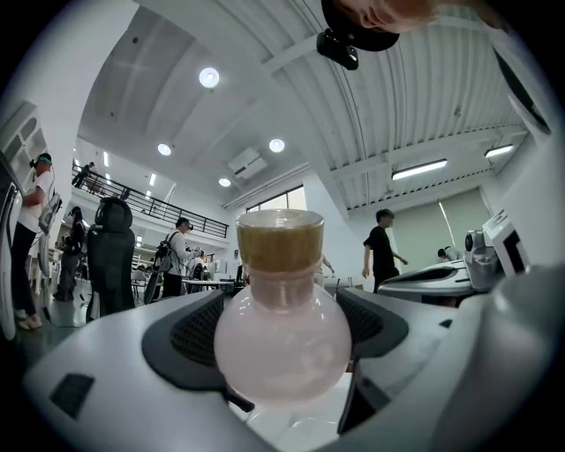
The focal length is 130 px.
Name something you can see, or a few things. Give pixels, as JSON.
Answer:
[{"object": "bottle", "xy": [280, 331]}]

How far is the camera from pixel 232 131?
4.125 metres

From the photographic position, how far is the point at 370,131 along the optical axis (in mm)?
1458

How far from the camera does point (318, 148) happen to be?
64.71 inches

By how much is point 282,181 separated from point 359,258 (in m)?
4.045

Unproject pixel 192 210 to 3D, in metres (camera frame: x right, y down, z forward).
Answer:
(-4.196, -0.714, 5.558)

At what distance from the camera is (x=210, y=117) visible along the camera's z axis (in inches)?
141.57

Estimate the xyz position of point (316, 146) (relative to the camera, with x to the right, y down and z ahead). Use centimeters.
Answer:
(47.0, -107.9, 161.9)

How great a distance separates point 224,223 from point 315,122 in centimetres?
650.1

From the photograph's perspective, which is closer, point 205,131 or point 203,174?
point 205,131

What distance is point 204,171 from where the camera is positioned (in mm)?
5694

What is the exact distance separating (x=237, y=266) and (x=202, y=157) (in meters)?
5.107

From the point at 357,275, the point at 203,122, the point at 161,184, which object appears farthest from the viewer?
the point at 161,184

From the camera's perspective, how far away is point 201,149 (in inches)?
184.20

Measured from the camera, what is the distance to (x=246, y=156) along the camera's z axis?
15.718 ft

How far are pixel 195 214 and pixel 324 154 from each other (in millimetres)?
5992

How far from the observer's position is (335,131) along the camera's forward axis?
1.556 meters

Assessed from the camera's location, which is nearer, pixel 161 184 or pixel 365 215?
pixel 365 215
